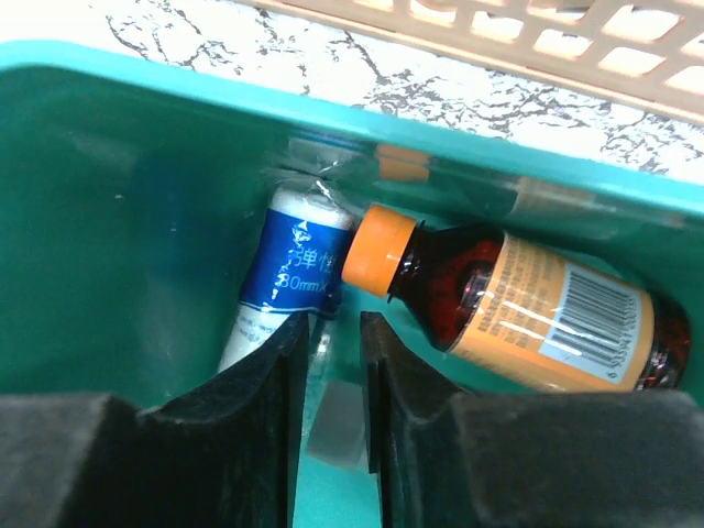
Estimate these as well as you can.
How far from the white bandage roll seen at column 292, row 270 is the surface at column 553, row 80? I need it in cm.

11.3 centimeters or so.

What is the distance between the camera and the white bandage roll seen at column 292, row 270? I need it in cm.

14.4 centimeters or so.

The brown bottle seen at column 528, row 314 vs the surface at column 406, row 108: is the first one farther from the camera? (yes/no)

no

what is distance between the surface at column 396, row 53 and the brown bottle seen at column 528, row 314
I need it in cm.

I'd say 10.8 centimeters.

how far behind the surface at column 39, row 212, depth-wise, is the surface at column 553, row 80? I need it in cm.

About 8.0 centimeters further away.

